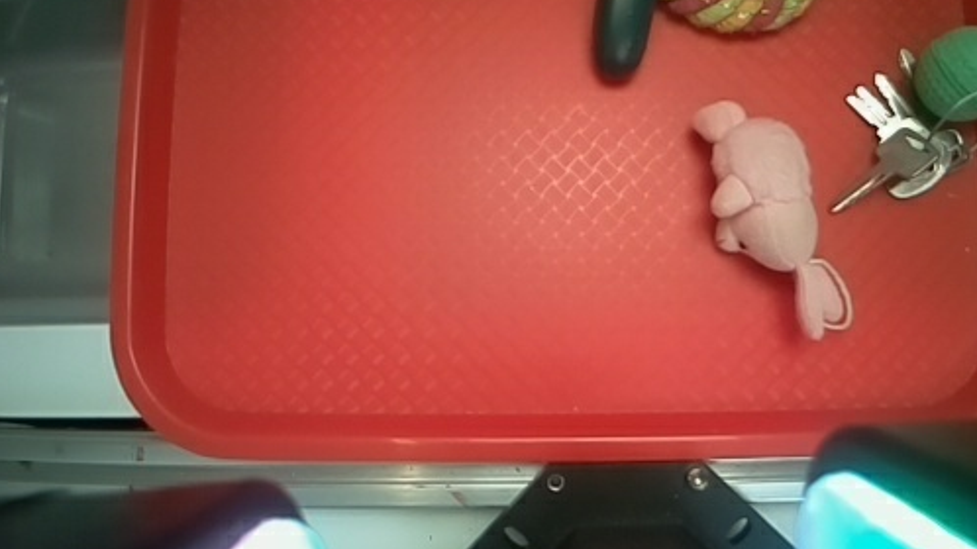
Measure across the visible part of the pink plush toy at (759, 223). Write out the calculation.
Real span ≈ 4.2 cm
Edge pixels: (714, 237), (815, 207)
Span in pixels = sqrt((815 - 714)^2 + (237 - 207)^2) = 105 px
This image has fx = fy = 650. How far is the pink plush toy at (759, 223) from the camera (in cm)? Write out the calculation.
Depth = focal length * real span / span in pixels = 650 * 4.2 / 105 = 26.0 cm
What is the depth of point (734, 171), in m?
0.258
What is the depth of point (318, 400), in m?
0.280
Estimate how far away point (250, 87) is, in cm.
28.6
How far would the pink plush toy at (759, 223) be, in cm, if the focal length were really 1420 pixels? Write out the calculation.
Depth = focal length * real span / span in pixels = 1420 * 4.2 / 105 = 56.8 cm
